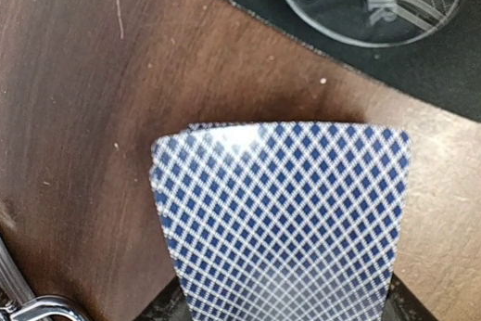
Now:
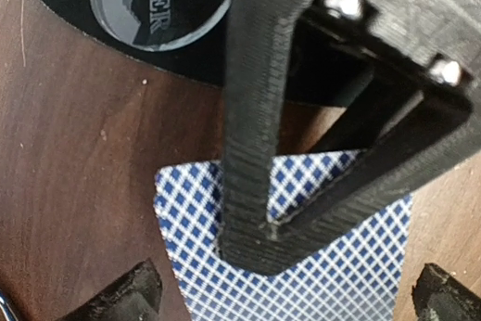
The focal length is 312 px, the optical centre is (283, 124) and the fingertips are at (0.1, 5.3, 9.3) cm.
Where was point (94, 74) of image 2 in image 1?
[243, 61]
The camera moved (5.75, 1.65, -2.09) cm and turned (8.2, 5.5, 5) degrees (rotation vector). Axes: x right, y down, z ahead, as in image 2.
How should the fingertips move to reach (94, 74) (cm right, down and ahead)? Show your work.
Same point in image 1: (243, 61)
Lens distortion: too large to triangulate
Depth by eye ≈ 11.3 cm
Right of the camera ≈ -7.9 cm
Down from the camera ≈ -2.1 cm
From the fingertips = (right, down, depth) - fingertips = (-7.9, -2.1, 11.3) - (0.1, 5.3, 9.3) = (-8.0, -7.4, 2.0) cm
Between the fingers? no
